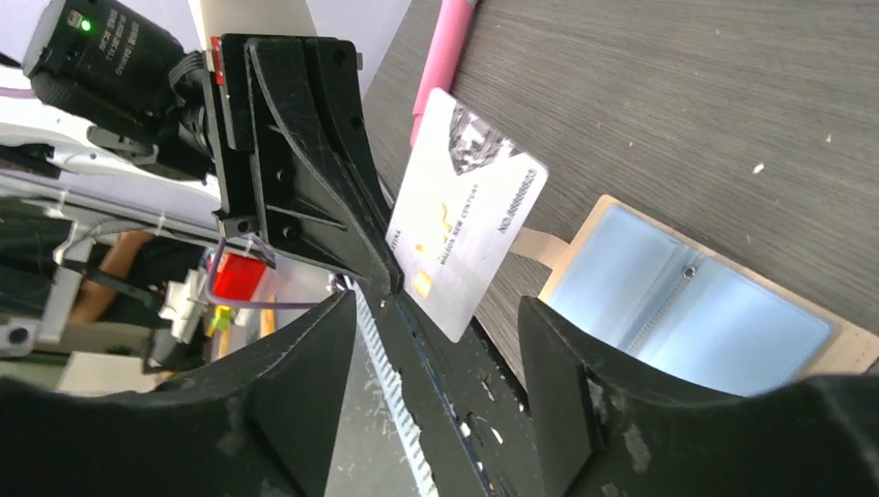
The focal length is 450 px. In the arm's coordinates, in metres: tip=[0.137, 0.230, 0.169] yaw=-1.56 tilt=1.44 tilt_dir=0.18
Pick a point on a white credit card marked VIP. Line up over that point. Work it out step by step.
White credit card marked VIP: pixel (474, 180)
Spot straight below the gripper: (666, 366)
Gap right in the picture ≈ 0.021 m, ignoring height (the point only appears left of the landing spot because of the viewpoint)
Gap up in the picture ≈ 0.036 m
Picture right, in the arm's axes = (cos(yaw), sin(yaw)) = (cos(-1.56), sin(-1.56)) = (0.011, -1.000)
Picture up, in the arm's axes = (-sin(yaw), cos(yaw)) = (1.000, 0.011)
Move = gap right × picture right + gap up × picture up = 0.021 × (0.011, -1.000) + 0.036 × (1.000, 0.011) = (0.036, -0.021) m
Target = tip + move = (0.137, 0.230) + (0.036, -0.021) = (0.173, 0.209) m
Distance to move = √(0.036² + (-0.021)²) = 0.042 m
Already lined up (within 0.02 m)? 0.042 ≥ 0.02, so no
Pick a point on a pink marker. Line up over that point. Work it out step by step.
Pink marker: pixel (444, 72)
Spot straight below the gripper: (666, 366)
Gap right in the picture ≈ -0.153 m
Gap up in the picture ≈ 0.332 m
Picture right, in the arm's axes = (cos(yaw), sin(yaw)) = (cos(-1.56), sin(-1.56)) = (0.011, -1.000)
Picture up, in the arm's axes = (-sin(yaw), cos(yaw)) = (1.000, 0.011)
Move = gap right × picture right + gap up × picture up = -0.153 × (0.011, -1.000) + 0.332 × (1.000, 0.011) = (0.330, 0.157) m
Target = tip + move = (0.137, 0.230) + (0.330, 0.157) = (0.467, 0.387) m
Distance to move = √(0.330² + 0.157²) = 0.365 m
Already lined up (within 0.02 m)? 0.365 ≥ 0.02, so no
